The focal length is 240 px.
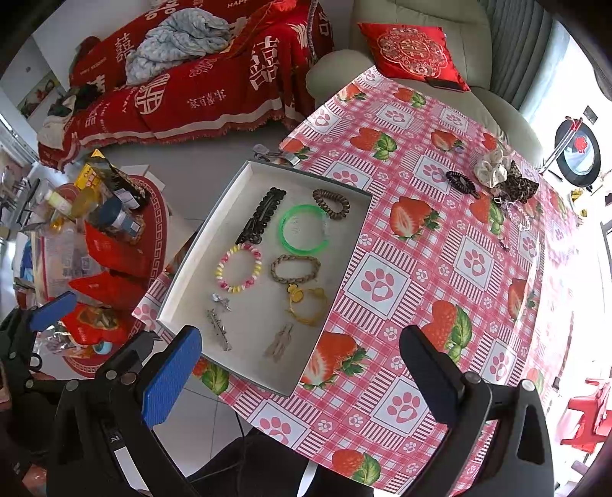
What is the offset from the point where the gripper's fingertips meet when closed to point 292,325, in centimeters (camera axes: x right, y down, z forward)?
(-1.0, 4.7, 16.5)

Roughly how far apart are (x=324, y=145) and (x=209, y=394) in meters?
0.932

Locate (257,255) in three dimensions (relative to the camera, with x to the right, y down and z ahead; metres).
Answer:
(-0.058, -0.007, 0.324)

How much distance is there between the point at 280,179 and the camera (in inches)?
14.39

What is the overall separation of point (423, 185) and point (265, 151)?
30.2cm

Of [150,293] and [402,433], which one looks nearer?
[402,433]

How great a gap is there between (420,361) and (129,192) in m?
0.786

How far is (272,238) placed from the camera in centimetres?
33.8

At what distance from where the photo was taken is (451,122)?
0.416 metres

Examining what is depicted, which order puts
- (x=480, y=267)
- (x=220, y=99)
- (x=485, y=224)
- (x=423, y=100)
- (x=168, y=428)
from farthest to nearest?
(x=220, y=99) > (x=168, y=428) > (x=423, y=100) > (x=485, y=224) > (x=480, y=267)

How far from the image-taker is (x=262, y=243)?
337 mm

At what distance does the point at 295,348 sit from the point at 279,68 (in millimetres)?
994

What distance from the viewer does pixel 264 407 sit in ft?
0.872

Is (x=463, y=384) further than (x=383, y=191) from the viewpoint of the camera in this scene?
No

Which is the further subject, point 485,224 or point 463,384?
point 485,224

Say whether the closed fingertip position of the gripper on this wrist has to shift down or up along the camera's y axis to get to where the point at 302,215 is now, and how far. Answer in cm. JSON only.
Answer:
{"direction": "up", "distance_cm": 10.4}

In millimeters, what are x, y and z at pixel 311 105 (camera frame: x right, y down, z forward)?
(51, -666, 849)

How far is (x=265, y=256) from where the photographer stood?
0.330 meters

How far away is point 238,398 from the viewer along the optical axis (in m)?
0.270

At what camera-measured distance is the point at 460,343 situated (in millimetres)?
267

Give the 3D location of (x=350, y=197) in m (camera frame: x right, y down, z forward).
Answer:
(0.075, -0.095, 0.335)

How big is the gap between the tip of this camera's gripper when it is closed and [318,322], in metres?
0.170

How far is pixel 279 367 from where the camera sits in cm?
27.7

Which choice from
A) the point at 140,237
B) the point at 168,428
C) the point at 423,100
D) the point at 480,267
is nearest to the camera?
the point at 480,267

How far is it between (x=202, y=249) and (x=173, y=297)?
8.5cm

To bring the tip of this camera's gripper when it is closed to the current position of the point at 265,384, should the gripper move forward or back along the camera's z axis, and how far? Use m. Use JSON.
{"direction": "forward", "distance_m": 0.136}

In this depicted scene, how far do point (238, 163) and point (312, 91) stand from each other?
22.45 inches
